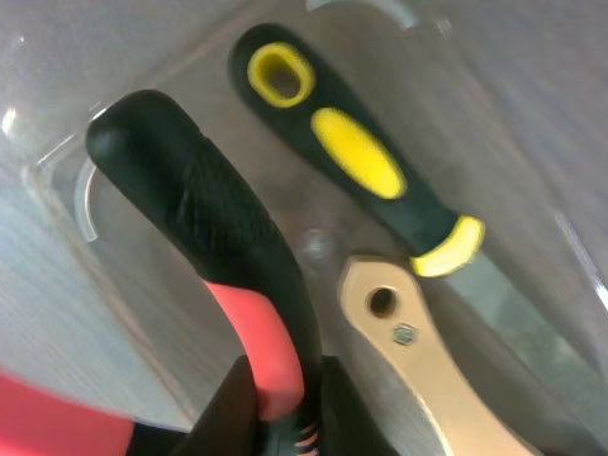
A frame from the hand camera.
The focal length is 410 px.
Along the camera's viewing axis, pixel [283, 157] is fifteen centimetres out.
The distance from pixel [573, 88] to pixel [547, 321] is nine centimetres.
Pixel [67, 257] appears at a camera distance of sixteen centimetres.
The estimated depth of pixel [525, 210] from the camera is fifteen centimetres.
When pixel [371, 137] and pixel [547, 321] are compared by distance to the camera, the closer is pixel [371, 137].
